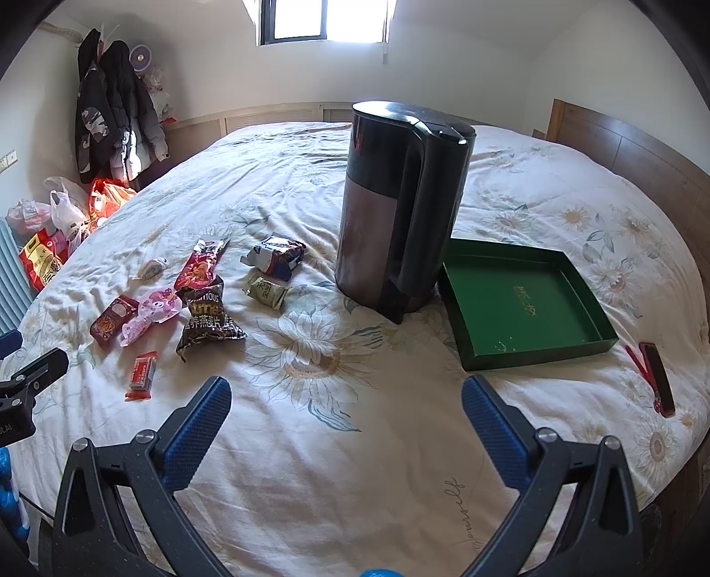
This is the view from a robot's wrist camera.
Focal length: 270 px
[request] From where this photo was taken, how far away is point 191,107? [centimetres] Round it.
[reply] approx. 156 centimetres
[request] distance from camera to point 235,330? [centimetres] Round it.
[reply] approx. 28 centimetres
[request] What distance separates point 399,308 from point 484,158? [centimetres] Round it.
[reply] approx. 80 centimetres
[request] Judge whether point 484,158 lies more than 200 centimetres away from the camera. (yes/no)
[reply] no
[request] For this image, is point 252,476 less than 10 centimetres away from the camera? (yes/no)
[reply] no
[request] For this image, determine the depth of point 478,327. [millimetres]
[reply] approx. 328 millimetres
